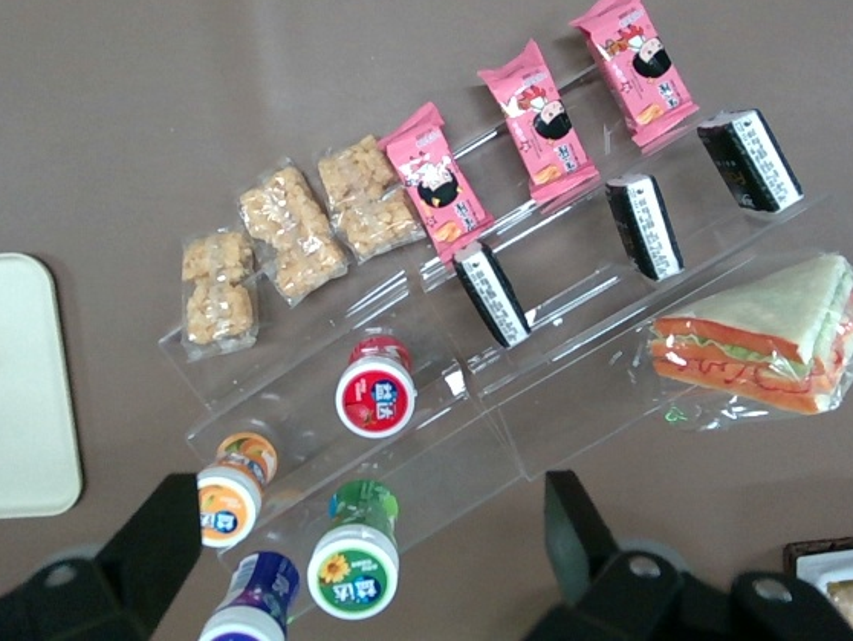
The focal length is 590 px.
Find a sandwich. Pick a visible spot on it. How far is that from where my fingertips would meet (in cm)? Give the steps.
Where the fingertips would meet: pixel (377, 477), depth ~ 15.5 cm
Sandwich: pixel (777, 338), depth ~ 32.2 cm
Ahead = object depth - fingertip depth = 32.2 - 15.5 = 16.7 cm
Right of the fingertips ~ 21.0 cm
Down from the fingertips ~ -1.8 cm
Distance = sqrt(ahead**2 + right**2 + down**2) = sqrt(16.7**2 + 21.0**2 + (-1.8)**2) = 26.9 cm
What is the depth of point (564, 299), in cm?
56.4
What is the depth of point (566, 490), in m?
0.124
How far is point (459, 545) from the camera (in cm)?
60.2
